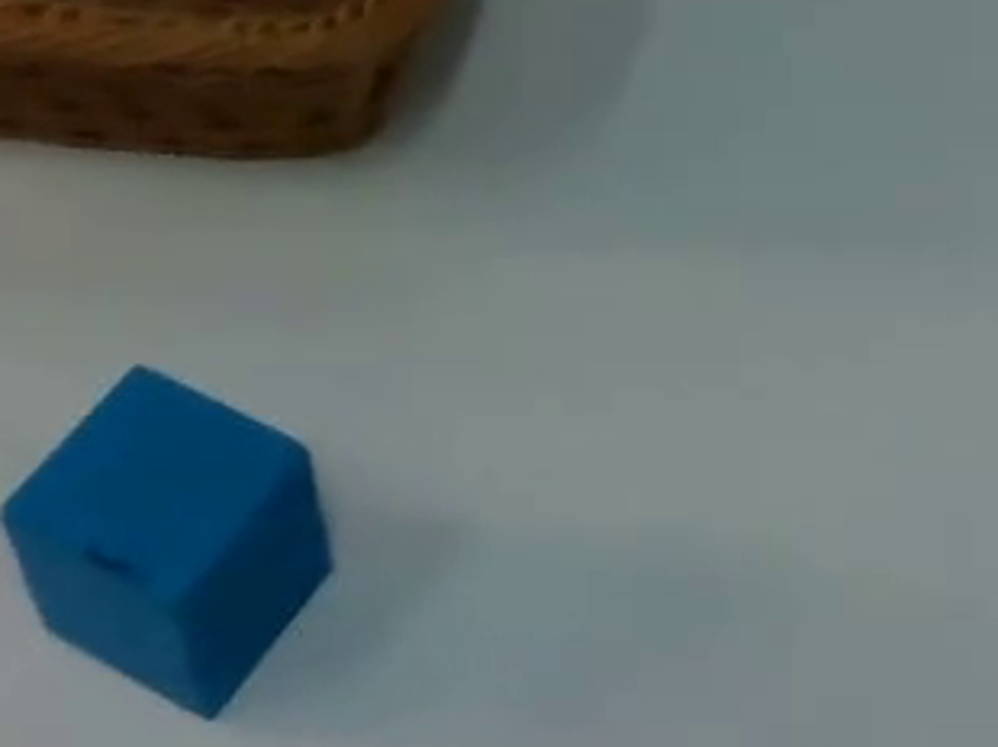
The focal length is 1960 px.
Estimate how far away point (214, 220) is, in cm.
54.7
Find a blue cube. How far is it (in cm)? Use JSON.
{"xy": [165, 529], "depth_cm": 42.0}
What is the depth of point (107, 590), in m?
0.424
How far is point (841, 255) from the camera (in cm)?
52.3
